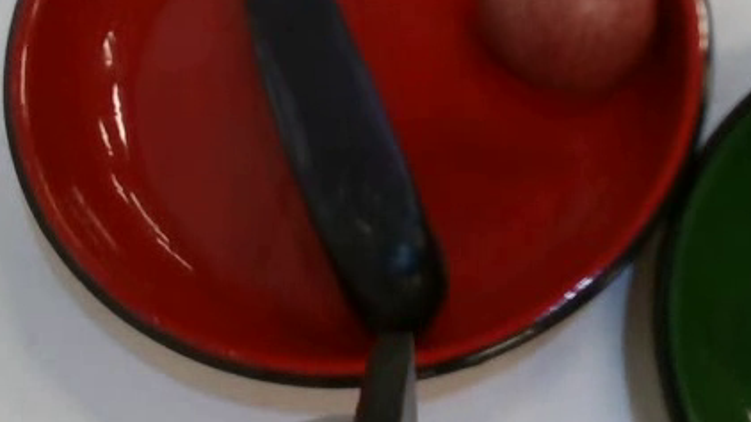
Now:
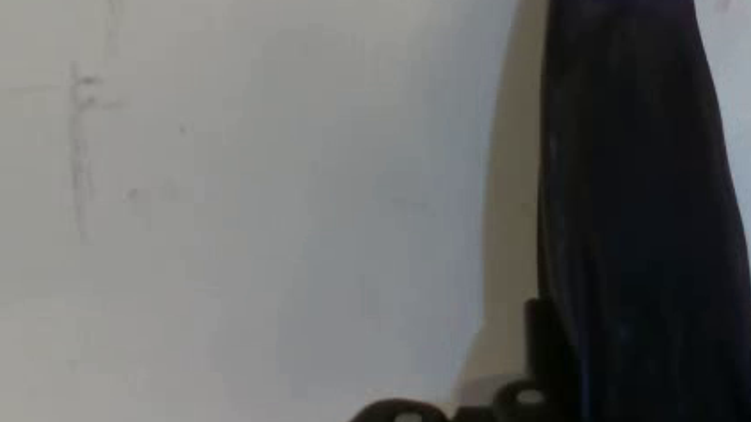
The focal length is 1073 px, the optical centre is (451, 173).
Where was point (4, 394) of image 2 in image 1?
out of view
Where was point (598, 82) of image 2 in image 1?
out of view
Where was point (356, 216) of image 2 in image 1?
out of view
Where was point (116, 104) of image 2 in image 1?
out of view
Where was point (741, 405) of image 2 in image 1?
out of view
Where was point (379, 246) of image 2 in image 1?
out of view
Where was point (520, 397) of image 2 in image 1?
on the gripper
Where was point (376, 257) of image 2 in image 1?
out of view
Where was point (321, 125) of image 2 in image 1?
out of view
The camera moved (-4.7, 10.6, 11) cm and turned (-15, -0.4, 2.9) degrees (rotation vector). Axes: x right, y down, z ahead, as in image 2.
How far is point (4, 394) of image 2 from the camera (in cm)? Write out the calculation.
In image 1: out of view, so can't triangulate
Depth by eye ~ 24.8 cm
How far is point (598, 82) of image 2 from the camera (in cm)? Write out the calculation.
In image 1: out of view, so can't triangulate
Depth by eye ~ 17.5 cm
